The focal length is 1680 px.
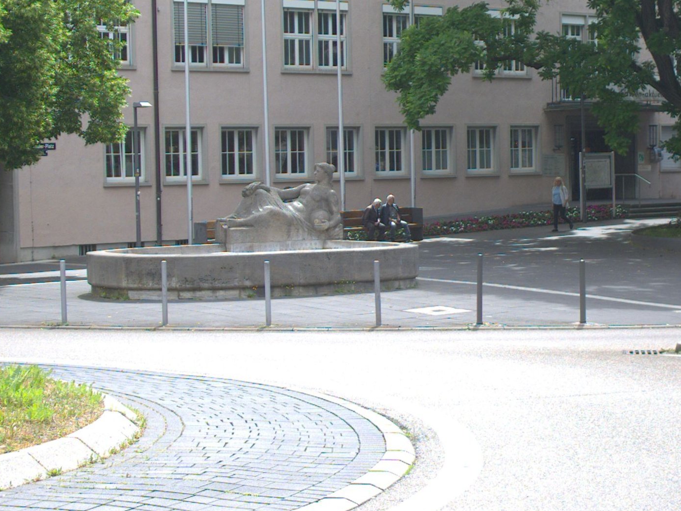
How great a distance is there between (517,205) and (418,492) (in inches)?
1807

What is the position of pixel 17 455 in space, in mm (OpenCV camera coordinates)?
(-1951, 1198, 10141)

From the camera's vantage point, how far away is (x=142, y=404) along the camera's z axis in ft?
46.9

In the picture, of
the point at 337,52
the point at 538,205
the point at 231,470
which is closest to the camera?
the point at 231,470

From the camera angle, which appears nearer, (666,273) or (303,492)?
(303,492)

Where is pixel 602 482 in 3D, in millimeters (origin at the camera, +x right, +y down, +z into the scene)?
(1582, 1363, 10124)

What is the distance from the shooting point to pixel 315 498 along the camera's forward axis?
30.7ft

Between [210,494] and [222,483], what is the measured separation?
1.57 feet

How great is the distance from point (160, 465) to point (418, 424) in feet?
9.91

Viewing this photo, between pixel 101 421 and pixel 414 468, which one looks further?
pixel 101 421

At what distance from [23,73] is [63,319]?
1002 cm

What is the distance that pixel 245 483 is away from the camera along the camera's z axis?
32.2 ft

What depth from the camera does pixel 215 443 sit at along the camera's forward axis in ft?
38.1

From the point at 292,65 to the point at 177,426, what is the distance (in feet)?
123

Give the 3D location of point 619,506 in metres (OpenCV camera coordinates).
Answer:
(1.56, 1.39, 9.35)

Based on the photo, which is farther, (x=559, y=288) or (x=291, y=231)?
(x=291, y=231)

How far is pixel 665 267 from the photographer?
3466 centimetres

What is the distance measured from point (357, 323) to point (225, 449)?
44.1 feet

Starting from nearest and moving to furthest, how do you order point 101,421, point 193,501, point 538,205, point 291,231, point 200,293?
point 193,501 < point 101,421 < point 200,293 < point 291,231 < point 538,205

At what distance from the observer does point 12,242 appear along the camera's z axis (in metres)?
46.2

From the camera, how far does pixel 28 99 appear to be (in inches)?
1339

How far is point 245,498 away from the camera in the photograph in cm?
926

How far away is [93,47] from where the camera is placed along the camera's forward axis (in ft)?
122
